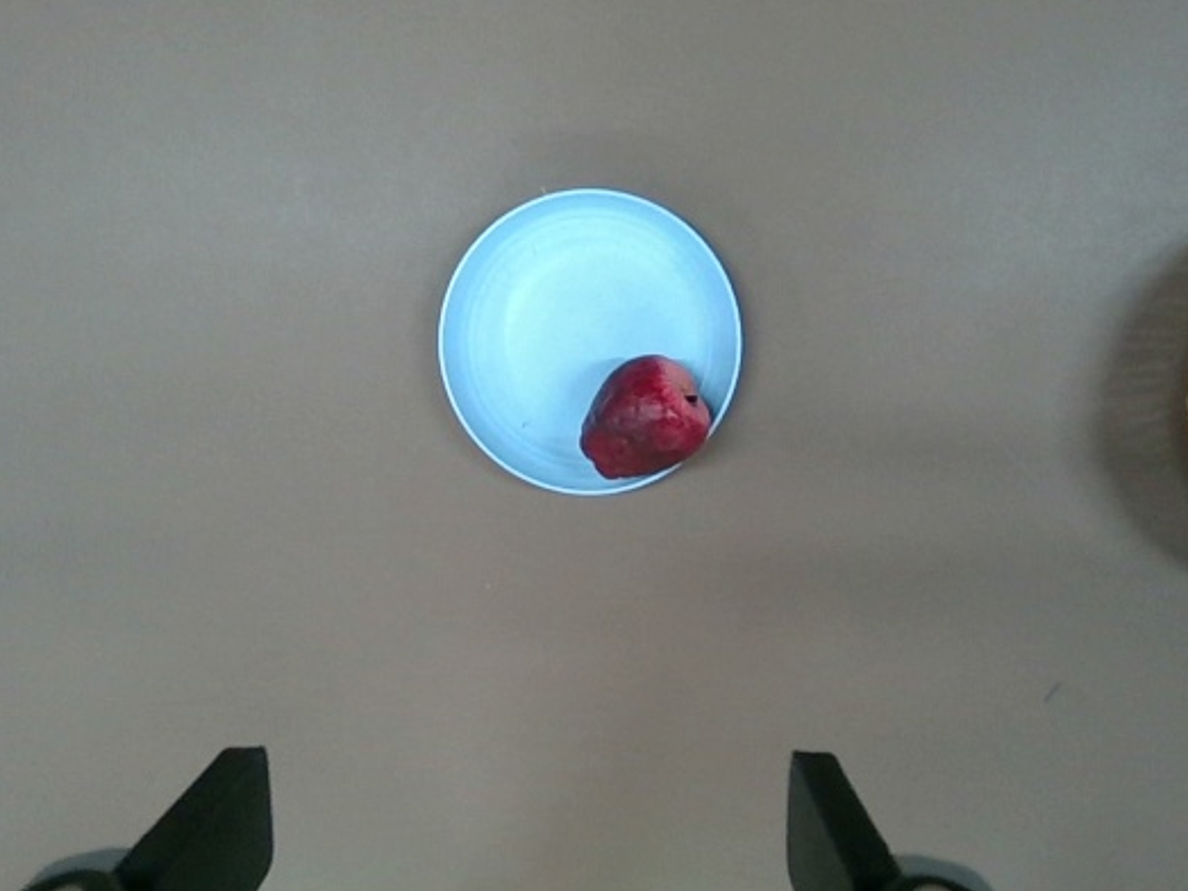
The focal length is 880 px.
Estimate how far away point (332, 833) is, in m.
0.694
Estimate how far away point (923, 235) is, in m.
0.578
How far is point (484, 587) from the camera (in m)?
0.645
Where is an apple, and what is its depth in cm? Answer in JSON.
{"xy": [646, 417], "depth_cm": 54.0}
